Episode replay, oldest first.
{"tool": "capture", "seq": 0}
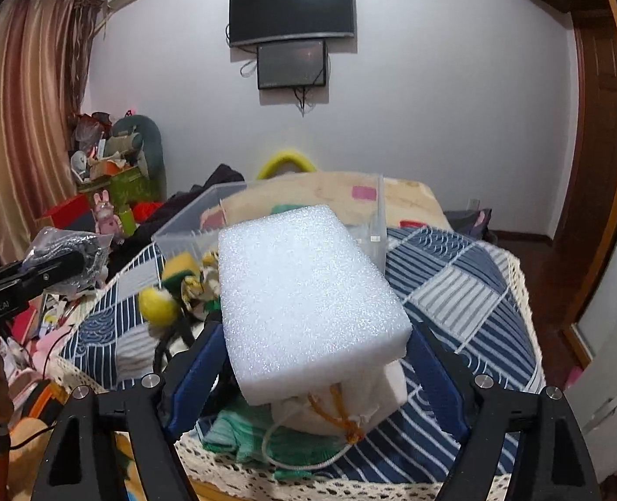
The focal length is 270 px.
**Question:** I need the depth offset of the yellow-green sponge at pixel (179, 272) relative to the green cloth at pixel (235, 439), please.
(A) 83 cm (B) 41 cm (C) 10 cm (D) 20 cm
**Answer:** C

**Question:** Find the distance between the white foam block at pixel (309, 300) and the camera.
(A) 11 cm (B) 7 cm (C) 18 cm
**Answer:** A

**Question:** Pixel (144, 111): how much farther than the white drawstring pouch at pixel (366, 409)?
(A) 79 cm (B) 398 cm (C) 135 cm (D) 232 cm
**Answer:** C

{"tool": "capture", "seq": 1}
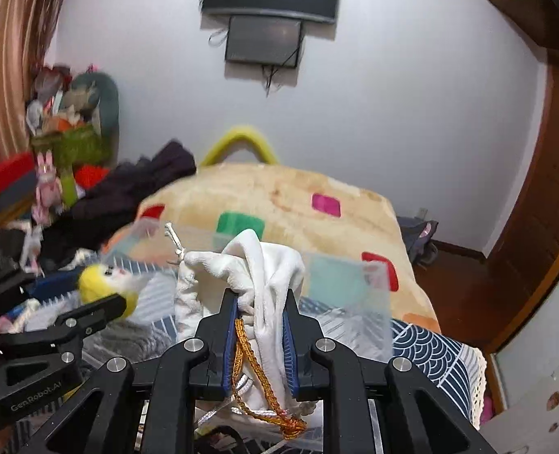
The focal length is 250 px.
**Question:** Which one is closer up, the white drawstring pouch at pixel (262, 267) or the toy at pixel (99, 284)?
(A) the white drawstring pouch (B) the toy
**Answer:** A

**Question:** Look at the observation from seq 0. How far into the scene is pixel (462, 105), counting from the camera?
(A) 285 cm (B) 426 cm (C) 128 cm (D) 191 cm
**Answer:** C

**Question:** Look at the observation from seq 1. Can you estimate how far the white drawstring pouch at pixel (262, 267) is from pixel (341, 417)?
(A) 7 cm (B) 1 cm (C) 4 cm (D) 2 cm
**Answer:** A

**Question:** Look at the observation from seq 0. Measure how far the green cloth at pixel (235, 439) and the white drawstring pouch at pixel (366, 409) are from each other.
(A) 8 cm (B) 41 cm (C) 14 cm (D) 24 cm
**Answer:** A

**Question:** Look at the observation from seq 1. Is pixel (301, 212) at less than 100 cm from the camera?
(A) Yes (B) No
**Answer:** A

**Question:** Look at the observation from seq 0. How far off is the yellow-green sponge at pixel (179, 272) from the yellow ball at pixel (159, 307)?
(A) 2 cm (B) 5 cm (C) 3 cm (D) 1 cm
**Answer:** B

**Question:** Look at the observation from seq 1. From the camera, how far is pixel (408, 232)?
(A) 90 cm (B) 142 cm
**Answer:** B

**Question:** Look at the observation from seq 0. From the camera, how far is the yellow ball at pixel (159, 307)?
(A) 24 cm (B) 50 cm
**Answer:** A

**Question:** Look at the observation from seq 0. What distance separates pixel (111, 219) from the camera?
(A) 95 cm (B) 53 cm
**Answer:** A

